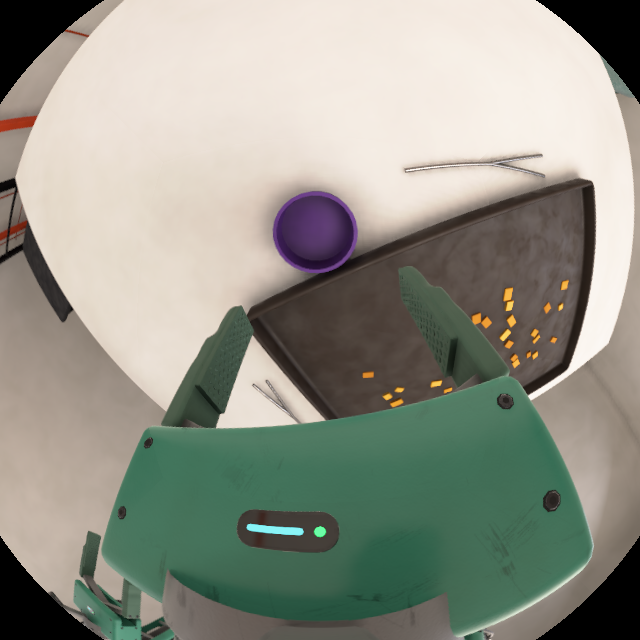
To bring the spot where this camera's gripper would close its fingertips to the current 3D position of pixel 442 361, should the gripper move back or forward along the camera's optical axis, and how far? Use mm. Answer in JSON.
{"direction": "back", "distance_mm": 62}

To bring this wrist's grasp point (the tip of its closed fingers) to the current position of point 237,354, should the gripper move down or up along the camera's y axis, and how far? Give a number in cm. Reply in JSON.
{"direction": "down", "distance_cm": 3.2}

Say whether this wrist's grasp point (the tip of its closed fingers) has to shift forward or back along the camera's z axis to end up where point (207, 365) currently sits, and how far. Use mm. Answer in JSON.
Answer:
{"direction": "back", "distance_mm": 47}

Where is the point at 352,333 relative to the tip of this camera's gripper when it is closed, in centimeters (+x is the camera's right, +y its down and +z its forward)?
(4.7, 3.2, 19.1)

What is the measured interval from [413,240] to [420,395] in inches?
12.41

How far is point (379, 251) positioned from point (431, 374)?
259 millimetres

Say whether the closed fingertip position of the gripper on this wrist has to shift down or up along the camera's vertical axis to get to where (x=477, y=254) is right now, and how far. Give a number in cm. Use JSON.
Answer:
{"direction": "up", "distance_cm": 7.8}

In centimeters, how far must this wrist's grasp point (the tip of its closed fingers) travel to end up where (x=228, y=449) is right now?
11.1

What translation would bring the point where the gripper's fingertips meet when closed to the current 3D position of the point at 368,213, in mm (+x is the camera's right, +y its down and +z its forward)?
(56, -113, 103)

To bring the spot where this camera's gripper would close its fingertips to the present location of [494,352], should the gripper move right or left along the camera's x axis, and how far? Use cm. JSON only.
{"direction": "right", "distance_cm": 5.7}

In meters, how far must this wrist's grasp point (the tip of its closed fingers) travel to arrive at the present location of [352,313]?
0.178

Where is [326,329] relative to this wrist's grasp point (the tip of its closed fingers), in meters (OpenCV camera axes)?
(0.009, 0.026, 0.189)

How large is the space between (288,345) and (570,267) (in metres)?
0.549

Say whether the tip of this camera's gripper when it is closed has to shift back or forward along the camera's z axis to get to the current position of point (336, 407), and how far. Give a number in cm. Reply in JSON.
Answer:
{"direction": "forward", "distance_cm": 29.2}

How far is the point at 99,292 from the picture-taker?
1.021 feet

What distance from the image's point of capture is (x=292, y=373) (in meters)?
0.357

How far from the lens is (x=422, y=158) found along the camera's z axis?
0.206m

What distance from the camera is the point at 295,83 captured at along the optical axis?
6.36 inches

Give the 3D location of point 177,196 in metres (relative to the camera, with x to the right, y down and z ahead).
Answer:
(-0.185, -0.161, 0.233)

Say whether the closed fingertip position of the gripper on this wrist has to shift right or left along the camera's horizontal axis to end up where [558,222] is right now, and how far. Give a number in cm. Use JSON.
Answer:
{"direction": "right", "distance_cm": 38.7}
